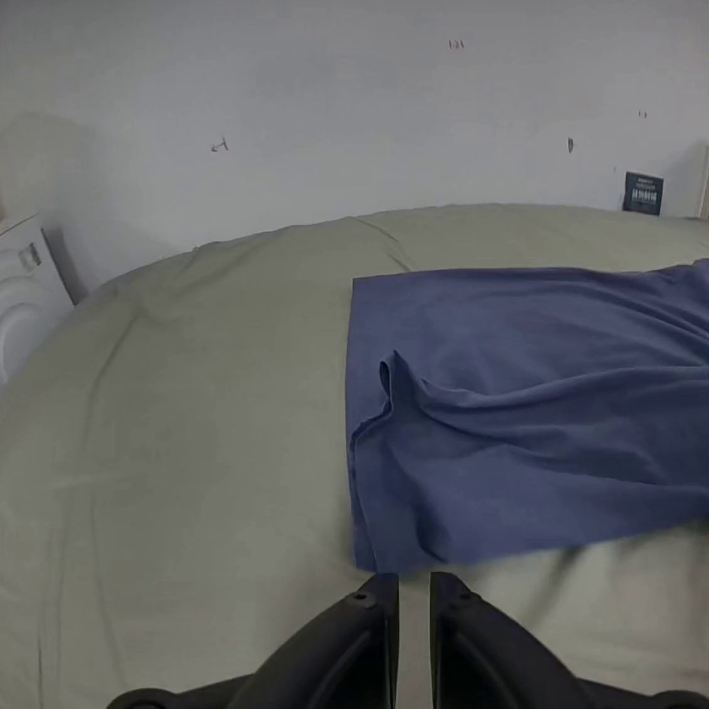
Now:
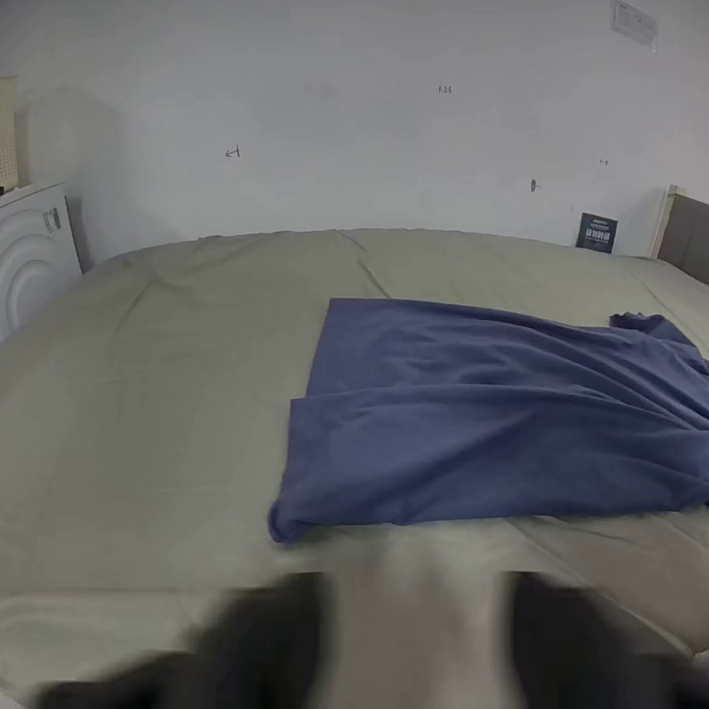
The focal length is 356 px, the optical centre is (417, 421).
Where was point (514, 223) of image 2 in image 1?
[554, 190]
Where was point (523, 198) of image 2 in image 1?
[558, 161]
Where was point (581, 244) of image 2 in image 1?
[628, 207]
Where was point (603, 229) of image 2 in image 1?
[649, 189]
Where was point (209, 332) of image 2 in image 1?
[203, 393]
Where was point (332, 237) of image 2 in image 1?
[349, 227]
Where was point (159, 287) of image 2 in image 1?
[145, 322]
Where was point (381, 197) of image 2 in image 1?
[399, 174]
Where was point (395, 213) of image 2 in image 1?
[418, 190]
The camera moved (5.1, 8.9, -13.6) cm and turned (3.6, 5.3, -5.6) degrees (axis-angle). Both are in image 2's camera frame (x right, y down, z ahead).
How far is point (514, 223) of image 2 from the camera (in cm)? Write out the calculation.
Same point in image 1: (554, 190)
Lens distortion: too large to triangulate
Estimated depth ~ 109.4 cm
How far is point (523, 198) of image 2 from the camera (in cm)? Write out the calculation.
Same point in image 1: (558, 161)
Lens distortion: too large to triangulate
Estimated depth ~ 103.5 cm
